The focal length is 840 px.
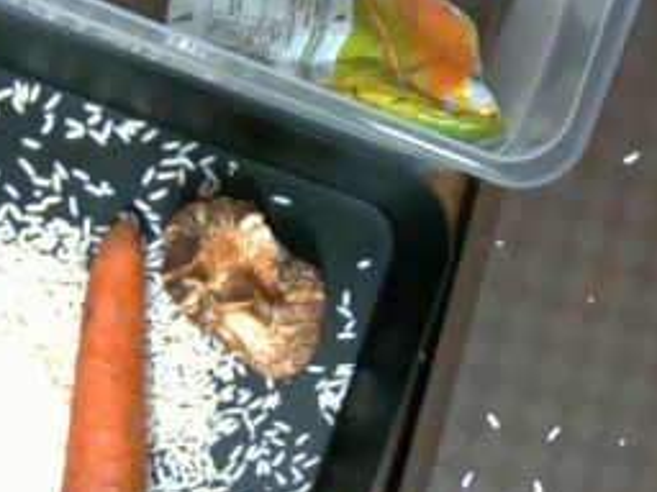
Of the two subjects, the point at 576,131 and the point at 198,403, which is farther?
the point at 198,403

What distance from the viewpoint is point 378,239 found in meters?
0.302

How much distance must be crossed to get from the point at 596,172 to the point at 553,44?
0.278 ft

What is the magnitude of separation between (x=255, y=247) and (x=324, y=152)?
4.2cm

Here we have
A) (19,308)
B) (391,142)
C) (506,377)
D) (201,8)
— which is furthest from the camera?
(506,377)

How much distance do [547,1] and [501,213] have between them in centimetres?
8.0

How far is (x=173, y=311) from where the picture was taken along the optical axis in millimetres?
285

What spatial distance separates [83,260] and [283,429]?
0.295 ft

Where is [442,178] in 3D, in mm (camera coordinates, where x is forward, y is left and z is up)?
(303, -42, 24)

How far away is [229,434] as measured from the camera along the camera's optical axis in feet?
0.960

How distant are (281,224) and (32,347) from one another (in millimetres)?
93

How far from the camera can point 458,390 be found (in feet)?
1.000

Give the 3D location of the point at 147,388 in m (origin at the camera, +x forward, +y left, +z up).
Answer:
(0.287, 0.061, -0.049)

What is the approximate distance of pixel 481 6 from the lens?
309 millimetres

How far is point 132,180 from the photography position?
0.947 ft

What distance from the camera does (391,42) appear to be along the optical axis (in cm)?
26.0

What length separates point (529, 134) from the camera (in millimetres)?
230

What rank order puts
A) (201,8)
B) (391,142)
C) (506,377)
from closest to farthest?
(391,142) < (201,8) < (506,377)

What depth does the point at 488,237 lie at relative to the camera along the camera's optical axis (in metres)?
0.308

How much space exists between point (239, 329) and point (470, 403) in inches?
3.68

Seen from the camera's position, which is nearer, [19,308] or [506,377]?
[19,308]

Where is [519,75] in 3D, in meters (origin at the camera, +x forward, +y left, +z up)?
(0.262, -0.060, 0.053)

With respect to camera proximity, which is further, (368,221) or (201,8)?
(368,221)
